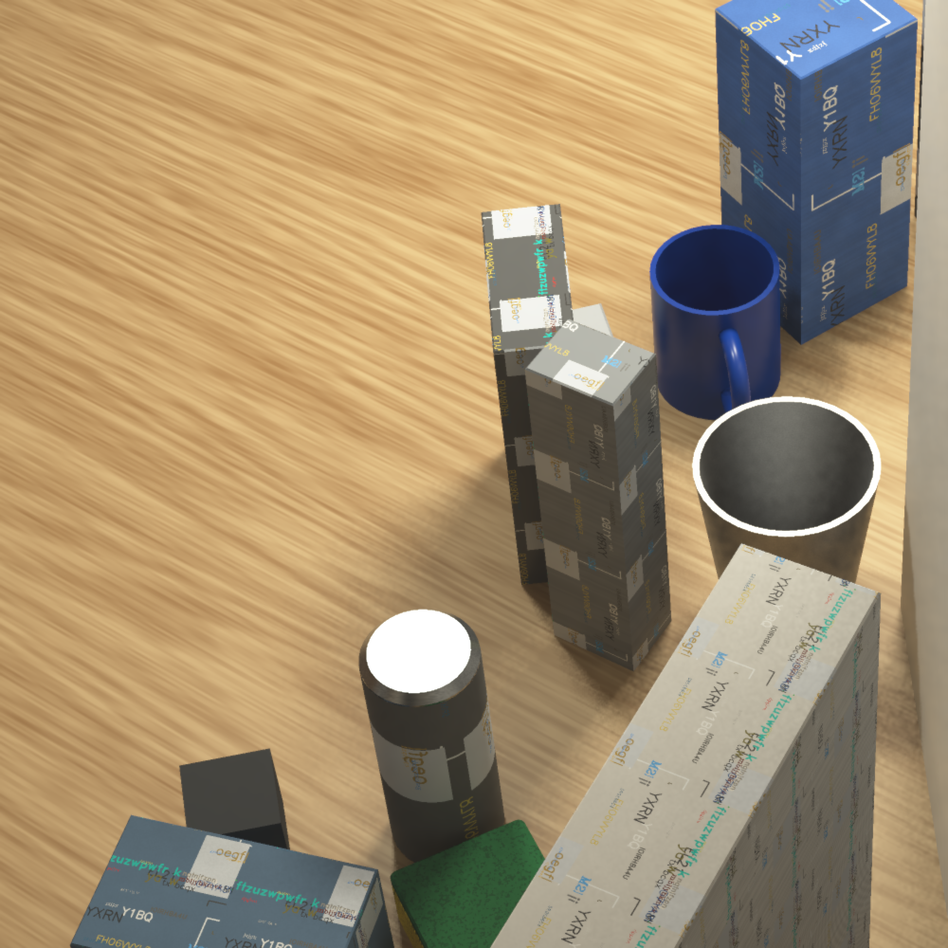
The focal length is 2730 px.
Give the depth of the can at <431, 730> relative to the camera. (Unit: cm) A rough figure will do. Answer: 117 cm
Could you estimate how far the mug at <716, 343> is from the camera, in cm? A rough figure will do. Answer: 139 cm
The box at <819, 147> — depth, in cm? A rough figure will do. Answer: 136 cm
